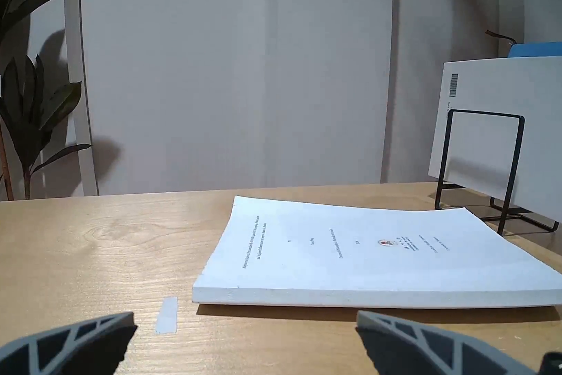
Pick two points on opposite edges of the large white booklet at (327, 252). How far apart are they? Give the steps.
Real size ≈ 29.0 cm
Edges: (214, 249), (535, 258)
Size in the image = √((535 − 214)² + (258 − 249)²) = 321 px
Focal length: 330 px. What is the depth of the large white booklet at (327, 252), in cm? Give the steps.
Distance from the camera = focal length × real size / size in the image = 330 × 29.0 / 321 = 29.8 cm
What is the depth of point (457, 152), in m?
0.448
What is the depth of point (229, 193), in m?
0.550
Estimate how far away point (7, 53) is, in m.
1.101
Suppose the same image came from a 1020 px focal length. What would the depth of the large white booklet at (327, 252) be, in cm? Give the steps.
Distance from the camera = focal length × real size / size in the image = 1020 × 29.0 / 321 = 92.1 cm
